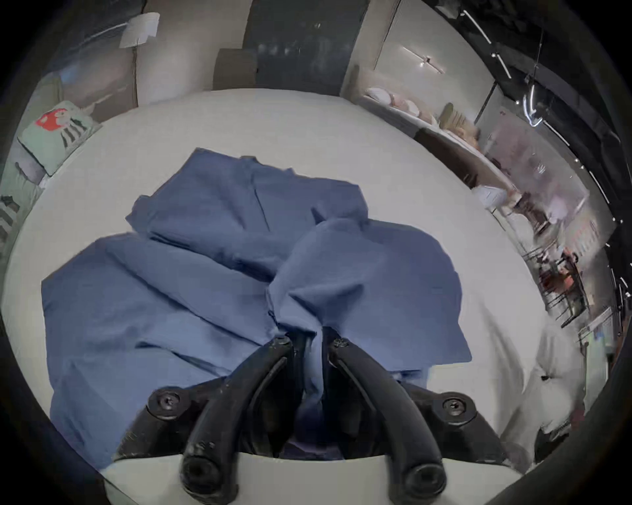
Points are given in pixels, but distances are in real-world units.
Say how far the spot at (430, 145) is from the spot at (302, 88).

1.89 metres

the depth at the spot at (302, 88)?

1.92 metres

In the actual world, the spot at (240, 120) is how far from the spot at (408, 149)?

0.48 metres

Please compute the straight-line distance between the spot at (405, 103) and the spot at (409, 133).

1.16 metres

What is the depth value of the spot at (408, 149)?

0.48 metres

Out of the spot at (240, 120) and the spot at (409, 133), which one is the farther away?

The spot at (409, 133)

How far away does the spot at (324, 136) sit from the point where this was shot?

0.35 metres

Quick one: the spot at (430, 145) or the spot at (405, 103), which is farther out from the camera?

The spot at (405, 103)

